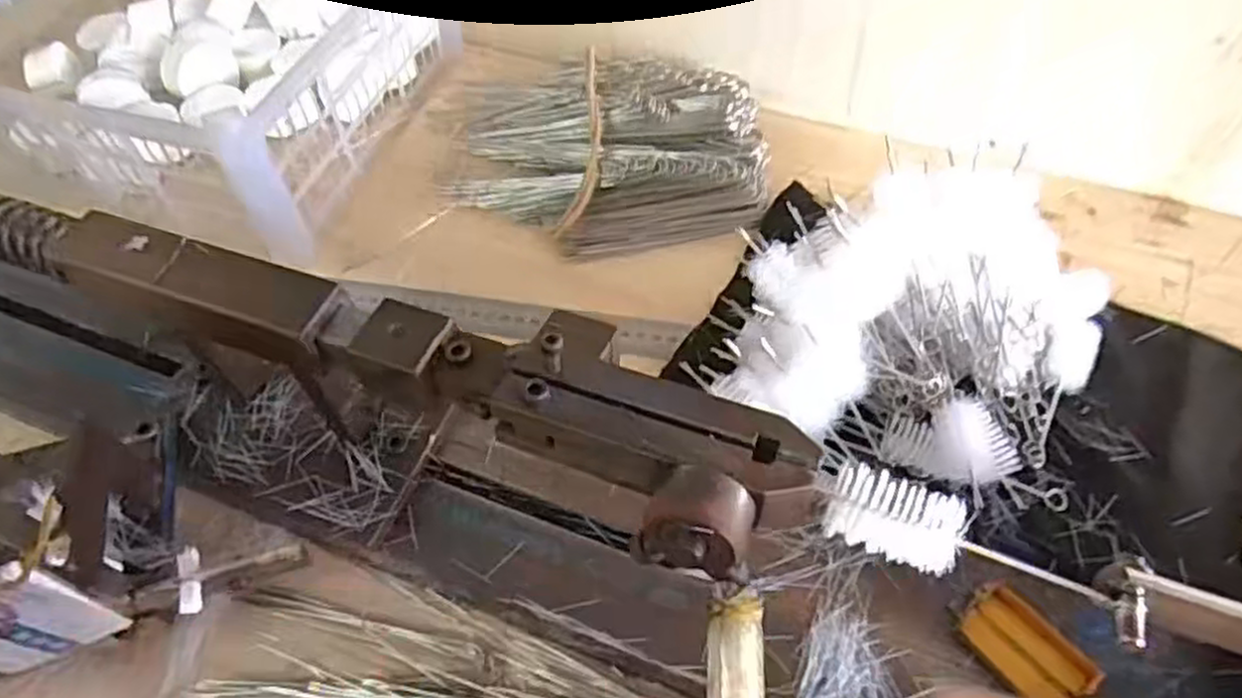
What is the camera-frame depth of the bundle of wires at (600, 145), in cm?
55.3
